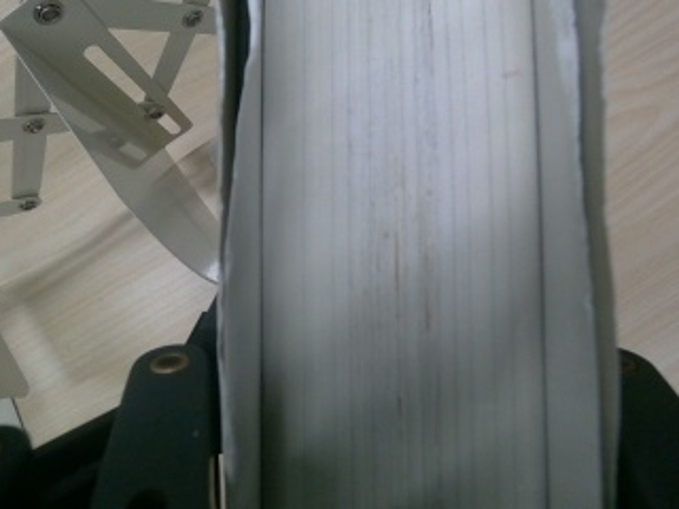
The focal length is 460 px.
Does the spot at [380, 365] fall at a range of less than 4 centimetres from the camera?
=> No
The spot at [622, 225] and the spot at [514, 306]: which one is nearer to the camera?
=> spot at [514, 306]
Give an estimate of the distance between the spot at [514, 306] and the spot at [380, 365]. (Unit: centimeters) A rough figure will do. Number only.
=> 2
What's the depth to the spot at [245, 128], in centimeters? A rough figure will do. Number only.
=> 7
